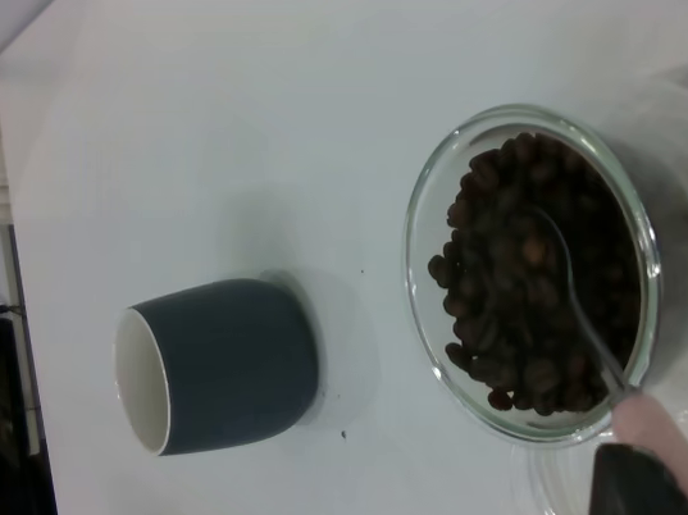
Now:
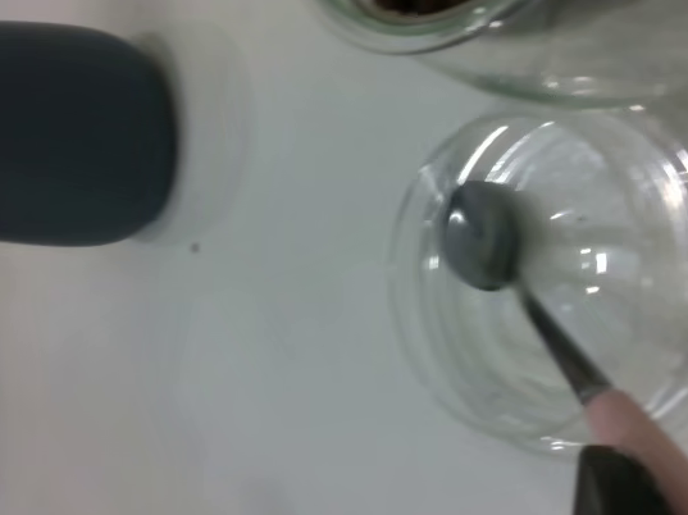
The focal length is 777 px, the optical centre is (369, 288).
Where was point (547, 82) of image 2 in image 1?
hidden
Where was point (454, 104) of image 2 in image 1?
hidden
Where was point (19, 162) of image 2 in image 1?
[214, 402]
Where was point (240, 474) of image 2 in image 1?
out of view
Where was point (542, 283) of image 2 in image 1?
hidden
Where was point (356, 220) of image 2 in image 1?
[473, 425]
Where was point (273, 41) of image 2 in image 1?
[385, 290]
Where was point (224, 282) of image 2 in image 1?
[372, 461]
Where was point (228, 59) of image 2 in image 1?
[350, 297]
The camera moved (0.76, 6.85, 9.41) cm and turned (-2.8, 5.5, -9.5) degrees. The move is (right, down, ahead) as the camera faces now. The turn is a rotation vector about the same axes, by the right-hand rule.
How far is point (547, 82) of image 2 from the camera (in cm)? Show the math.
Match in image 1: hidden, so can't triangulate
Estimated depth ~ 19.2 cm
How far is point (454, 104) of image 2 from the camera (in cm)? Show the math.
Match in image 1: hidden, so can't triangulate
Estimated depth ~ 21.5 cm
